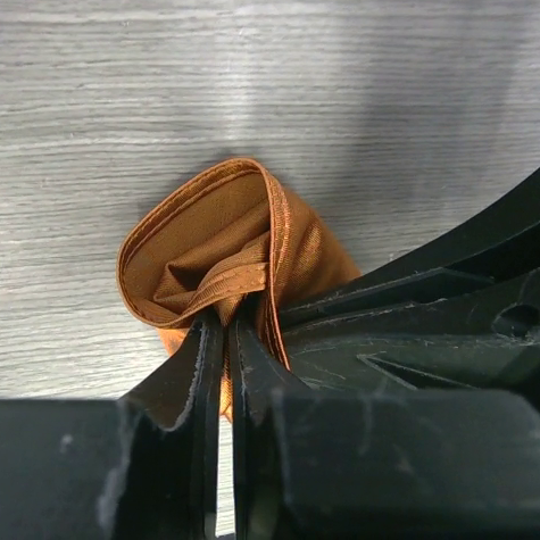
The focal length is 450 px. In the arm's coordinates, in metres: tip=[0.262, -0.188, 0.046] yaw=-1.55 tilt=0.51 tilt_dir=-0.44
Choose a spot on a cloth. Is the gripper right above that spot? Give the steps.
Cloth: at (234, 235)
Where the gripper would land: (204, 280)
Offset right in the image ≈ 0.007 m
Offset up in the image ≈ 0.024 m
Image right, in the arm's axes = (cos(yaw), sin(yaw)) = (cos(-1.55), sin(-1.55)) = (0.021, -1.000)
Image up, in the arm's axes = (-sin(yaw), cos(yaw)) = (1.000, 0.021)
Move = offset right × image right + offset up × image up = 0.007 × (0.021, -1.000) + 0.024 × (1.000, 0.021) = (0.024, -0.006) m
Goal = tip + move = (0.262, -0.188) + (0.024, -0.006) = (0.286, -0.194) m
Distance to move = √(0.024² + (-0.006)²) = 0.025 m
Lined up (within 0.02 m)? 0.025 ≥ 0.02, so no
